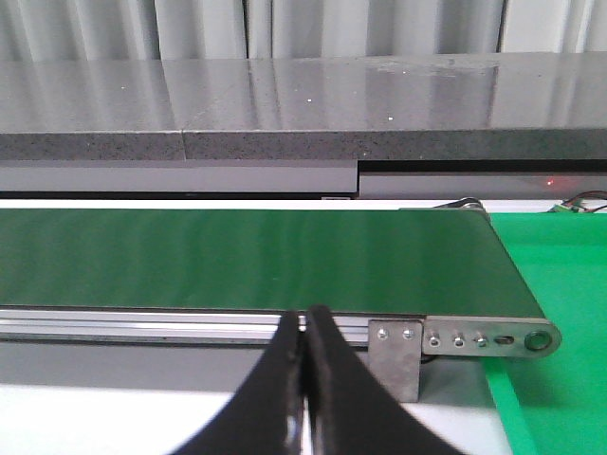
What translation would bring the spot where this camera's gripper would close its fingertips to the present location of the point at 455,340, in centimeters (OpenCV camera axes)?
(9.3, 4.5, 17.3)

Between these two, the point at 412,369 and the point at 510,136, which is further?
the point at 510,136

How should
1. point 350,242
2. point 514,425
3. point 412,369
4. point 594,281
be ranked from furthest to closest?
1. point 594,281
2. point 350,242
3. point 412,369
4. point 514,425

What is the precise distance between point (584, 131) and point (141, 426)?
54.0cm

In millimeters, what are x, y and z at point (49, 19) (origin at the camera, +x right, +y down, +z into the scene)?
(-629, -494, 1181)

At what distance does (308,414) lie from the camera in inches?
3.80

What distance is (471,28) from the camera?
1.112 m

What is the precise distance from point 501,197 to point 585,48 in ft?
2.323

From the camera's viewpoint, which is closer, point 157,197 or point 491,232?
point 491,232

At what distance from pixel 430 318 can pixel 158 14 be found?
43.05 inches

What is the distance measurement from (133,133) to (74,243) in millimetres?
240

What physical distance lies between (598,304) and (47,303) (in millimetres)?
434

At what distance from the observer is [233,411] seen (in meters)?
0.072

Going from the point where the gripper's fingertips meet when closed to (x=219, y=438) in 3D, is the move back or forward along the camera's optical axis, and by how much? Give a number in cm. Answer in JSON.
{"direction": "back", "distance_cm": 5.2}

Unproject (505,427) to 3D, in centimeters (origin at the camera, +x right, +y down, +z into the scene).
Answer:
(11.6, 12.0, 26.8)

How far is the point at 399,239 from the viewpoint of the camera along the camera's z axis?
378 millimetres

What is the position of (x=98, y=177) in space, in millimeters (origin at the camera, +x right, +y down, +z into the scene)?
(-273, -52, 633)

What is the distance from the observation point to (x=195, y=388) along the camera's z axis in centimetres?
33.9

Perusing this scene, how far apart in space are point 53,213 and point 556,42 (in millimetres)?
1110

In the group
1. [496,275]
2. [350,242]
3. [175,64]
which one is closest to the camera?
[496,275]

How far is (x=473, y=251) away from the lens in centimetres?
35.8

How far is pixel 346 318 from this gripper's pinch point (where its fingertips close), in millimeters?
186

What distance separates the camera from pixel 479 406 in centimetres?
31.6

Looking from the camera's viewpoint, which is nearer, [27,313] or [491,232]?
[27,313]

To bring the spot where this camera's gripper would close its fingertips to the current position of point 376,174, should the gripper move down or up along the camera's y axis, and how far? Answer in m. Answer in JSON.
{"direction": "up", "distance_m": 0.086}

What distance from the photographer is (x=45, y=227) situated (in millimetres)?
415

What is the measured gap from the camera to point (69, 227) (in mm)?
415
